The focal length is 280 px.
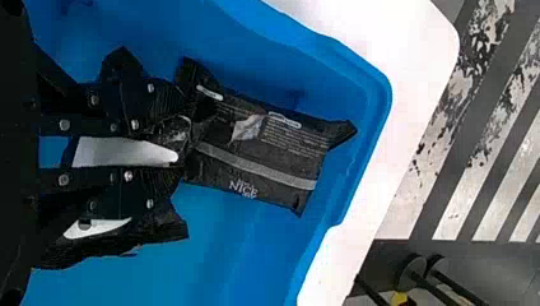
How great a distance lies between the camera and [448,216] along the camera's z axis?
217.0 centimetres

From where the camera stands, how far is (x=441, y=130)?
1.735m

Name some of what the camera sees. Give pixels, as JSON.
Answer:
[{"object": "held packet", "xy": [261, 149]}]

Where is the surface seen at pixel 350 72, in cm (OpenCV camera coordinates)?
(5.8, -5.7, 19.8)

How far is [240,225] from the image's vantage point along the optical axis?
10.28 inches

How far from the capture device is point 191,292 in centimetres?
26.6

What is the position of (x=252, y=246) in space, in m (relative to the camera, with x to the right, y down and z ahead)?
(-0.017, 0.090, 0.262)

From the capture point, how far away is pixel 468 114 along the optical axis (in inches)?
71.69

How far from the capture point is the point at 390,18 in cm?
28.1

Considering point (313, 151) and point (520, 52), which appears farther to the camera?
point (520, 52)

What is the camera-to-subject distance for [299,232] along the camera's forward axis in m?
0.227

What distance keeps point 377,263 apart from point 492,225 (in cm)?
163.1

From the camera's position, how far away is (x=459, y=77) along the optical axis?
1645 millimetres

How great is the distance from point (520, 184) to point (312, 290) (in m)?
3.331

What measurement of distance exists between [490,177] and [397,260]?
44.89 inches

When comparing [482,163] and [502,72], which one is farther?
[482,163]

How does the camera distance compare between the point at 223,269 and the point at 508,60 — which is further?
the point at 508,60

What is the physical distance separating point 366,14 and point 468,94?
74.97 inches
